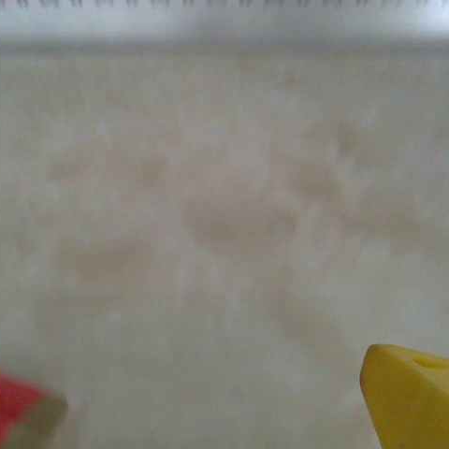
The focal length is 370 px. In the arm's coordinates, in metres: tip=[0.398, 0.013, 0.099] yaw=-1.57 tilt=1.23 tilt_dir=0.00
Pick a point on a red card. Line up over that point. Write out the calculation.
Red card: at (17, 403)
Where the gripper would land: (175, 444)
Offset right in the picture ≈ -0.065 m
Offset up in the picture ≈ 0.012 m
Picture right, in the arm's axes = (cos(yaw), sin(yaw)) = (cos(-1.57), sin(-1.57)) = (0.001, -1.000)
Picture up, in the arm's axes = (-sin(yaw), cos(yaw)) = (1.000, 0.001)
Move = offset right × picture right + offset up × picture up = -0.065 × (0.001, -1.000) + 0.012 × (1.000, 0.001) = (0.012, 0.065) m
New position = tip + move = (0.398, 0.013) + (0.012, 0.065) = (0.410, 0.078) m
Distance to move = √(0.012² + 0.065²) = 0.066 m
Lined up to begin with (within 0.02 m)? 0.066 ≥ 0.02, so no
